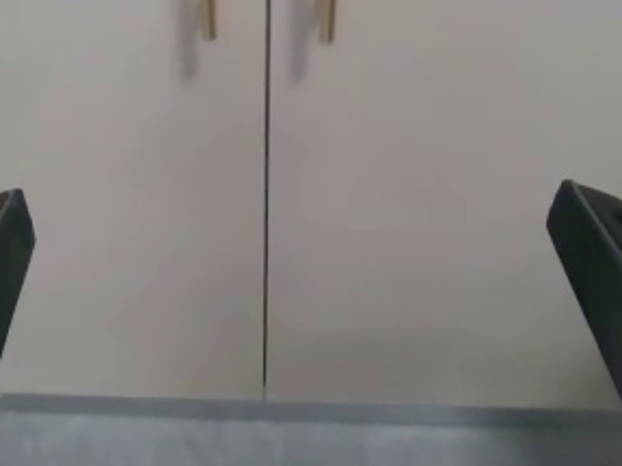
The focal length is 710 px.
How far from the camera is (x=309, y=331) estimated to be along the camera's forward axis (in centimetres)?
71.1

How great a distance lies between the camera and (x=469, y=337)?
72.8 centimetres

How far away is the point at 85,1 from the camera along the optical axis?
475mm

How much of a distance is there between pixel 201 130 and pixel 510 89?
0.238 meters

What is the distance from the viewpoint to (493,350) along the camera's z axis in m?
0.743

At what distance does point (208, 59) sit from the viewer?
1.678 ft

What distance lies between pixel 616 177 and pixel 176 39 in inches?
14.82

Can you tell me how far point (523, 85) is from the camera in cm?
54.4

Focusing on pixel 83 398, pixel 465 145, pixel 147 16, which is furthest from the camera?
pixel 83 398

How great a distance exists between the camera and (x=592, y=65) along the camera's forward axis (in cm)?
53.6

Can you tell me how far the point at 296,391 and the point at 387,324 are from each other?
14.0 cm

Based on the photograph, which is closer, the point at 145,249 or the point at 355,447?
the point at 145,249

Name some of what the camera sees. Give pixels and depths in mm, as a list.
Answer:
- cupboard doors (266, 102): 541 mm

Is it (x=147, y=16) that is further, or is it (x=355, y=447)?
(x=355, y=447)

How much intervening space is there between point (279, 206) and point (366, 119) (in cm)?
10.8

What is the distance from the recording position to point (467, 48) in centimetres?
52.1

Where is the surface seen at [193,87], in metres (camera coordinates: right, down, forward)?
(-0.091, -0.110, 0.525)

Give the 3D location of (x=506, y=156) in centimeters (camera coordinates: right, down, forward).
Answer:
(15.5, -6.2, 58.5)
